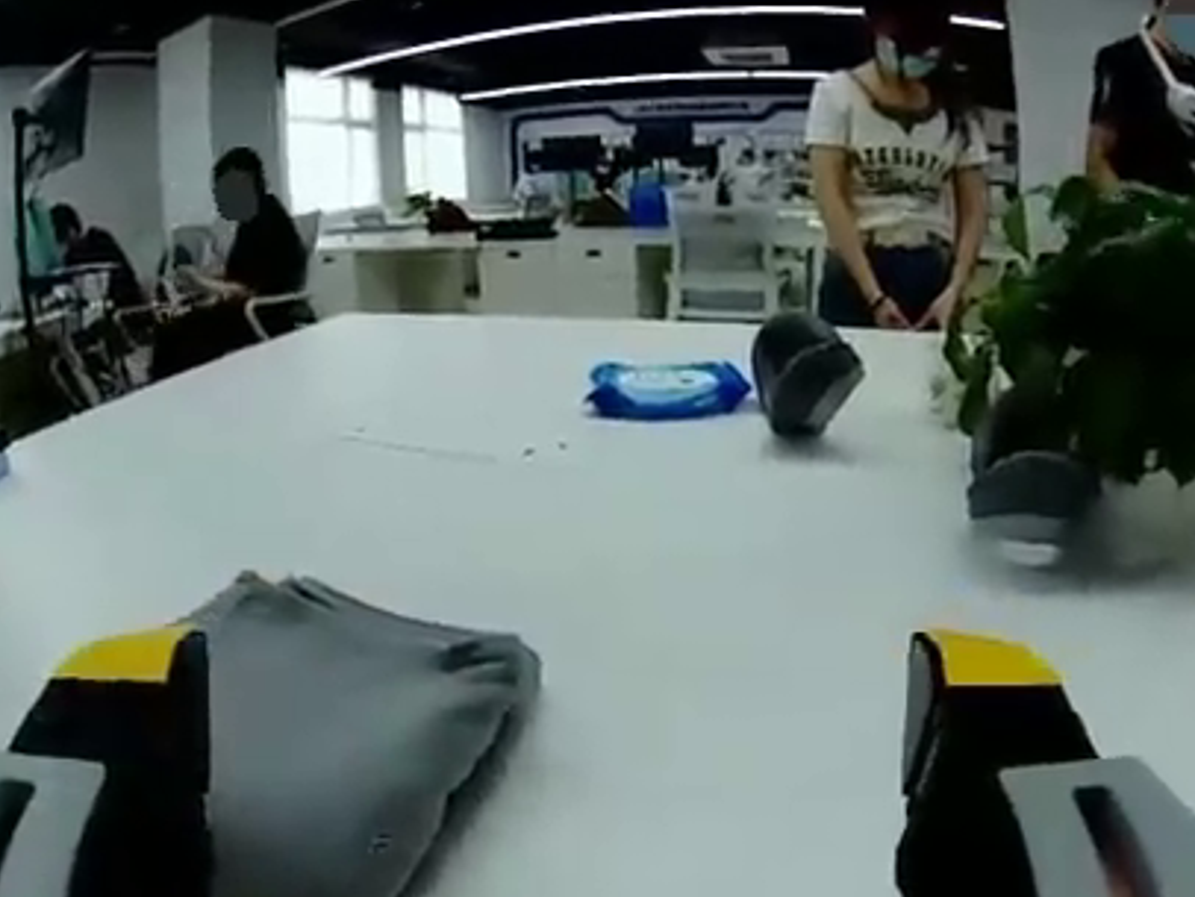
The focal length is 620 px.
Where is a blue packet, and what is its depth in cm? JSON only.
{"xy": [628, 389], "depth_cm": 67.5}
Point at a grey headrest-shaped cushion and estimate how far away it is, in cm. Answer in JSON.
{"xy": [810, 369], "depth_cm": 52.9}
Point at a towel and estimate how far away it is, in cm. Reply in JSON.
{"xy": [366, 719], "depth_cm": 23.1}
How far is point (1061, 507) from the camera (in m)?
0.299
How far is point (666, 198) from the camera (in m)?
3.478
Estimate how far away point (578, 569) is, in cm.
40.0
